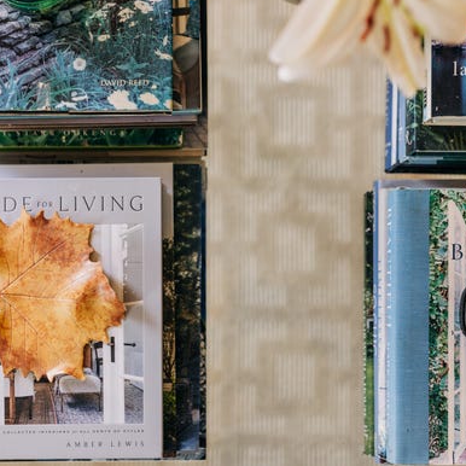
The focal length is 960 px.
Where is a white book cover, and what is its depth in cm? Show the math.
Position in the image: (106, 366)
Edges: (48, 458), (53, 178)
Size in the image = √((53 − 48)² + (458 − 178)²) = 280 px
Actual size ≈ 27.1 cm
Depth = focal length × actual size / size in the image = 960 × 27.1 / 280 = 92.9 cm
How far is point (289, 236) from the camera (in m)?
0.97
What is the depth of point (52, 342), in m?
0.92
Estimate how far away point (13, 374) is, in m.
0.93
